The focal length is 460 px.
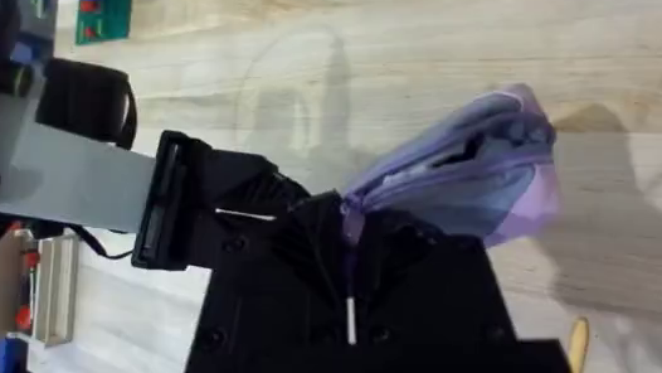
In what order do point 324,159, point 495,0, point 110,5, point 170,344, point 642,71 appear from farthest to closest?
point 110,5 → point 170,344 → point 324,159 → point 495,0 → point 642,71

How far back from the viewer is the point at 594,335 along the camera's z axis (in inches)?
13.86

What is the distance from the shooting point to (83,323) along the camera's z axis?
30.99 inches

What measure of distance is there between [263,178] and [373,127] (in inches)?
6.09

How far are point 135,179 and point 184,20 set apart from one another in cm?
40.3

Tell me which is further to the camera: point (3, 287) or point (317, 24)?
point (3, 287)

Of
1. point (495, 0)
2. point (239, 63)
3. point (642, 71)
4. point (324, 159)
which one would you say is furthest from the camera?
point (239, 63)

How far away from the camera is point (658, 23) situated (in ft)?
1.085

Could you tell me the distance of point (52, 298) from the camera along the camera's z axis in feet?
2.616

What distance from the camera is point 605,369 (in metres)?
0.347

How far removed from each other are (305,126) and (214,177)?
18.7 centimetres

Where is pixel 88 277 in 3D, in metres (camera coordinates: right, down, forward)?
(-0.400, 0.151, 0.782)

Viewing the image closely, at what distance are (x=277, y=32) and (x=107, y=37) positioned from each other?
379 millimetres

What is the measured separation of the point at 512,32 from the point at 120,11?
63.8cm

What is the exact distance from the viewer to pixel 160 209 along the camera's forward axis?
1.120ft

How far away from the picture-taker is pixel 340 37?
501 millimetres

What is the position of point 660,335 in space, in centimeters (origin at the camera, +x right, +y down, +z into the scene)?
(23.8, 10.8, 32.8)

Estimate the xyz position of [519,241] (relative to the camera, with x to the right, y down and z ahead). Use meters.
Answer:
(0.159, 0.046, 0.386)

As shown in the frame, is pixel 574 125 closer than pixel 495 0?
Yes

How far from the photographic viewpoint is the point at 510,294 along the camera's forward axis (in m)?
0.390

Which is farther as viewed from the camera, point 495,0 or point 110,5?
point 110,5

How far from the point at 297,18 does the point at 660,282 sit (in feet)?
1.443

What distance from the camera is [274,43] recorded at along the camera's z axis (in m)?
0.556
